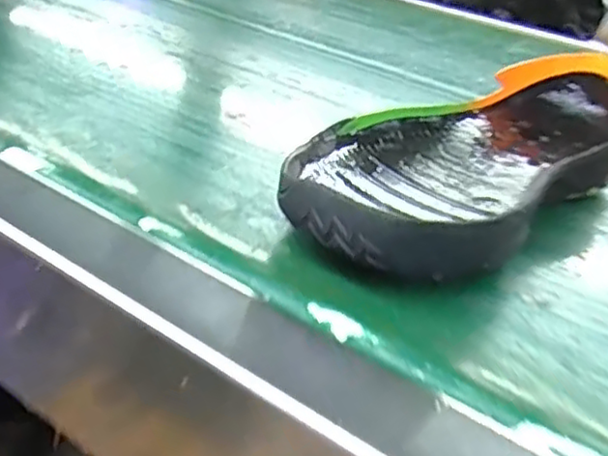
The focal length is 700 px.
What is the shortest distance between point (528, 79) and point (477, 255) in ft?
0.653

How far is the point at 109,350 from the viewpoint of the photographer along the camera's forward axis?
84.6cm

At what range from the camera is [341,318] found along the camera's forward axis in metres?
0.239

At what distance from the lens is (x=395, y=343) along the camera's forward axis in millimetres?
233

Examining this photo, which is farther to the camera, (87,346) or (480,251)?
(87,346)

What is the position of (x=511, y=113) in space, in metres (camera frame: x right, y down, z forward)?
(0.124, -0.069, 0.422)

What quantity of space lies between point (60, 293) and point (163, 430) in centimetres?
20.9

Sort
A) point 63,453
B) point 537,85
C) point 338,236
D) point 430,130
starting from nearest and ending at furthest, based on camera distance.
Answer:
point 338,236
point 430,130
point 537,85
point 63,453

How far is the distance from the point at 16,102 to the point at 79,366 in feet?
1.047

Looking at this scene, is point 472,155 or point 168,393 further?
point 168,393

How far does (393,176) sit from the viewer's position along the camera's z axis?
0.334 metres

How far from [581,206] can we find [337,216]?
19.0 centimetres

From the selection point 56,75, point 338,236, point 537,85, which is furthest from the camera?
point 56,75

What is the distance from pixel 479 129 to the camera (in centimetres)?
39.3

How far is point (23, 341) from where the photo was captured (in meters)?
0.841

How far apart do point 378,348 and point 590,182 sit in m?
0.200

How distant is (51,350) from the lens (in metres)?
0.845

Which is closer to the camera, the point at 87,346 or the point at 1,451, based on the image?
the point at 1,451

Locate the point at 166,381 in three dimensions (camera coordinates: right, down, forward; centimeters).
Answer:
(-16.0, 17.8, 81.6)

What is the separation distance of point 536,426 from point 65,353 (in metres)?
0.738

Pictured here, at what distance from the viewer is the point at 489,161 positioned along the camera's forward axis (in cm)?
36.0

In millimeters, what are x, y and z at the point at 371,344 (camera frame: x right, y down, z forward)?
(22, 38, 231)

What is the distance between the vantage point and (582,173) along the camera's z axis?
0.361m
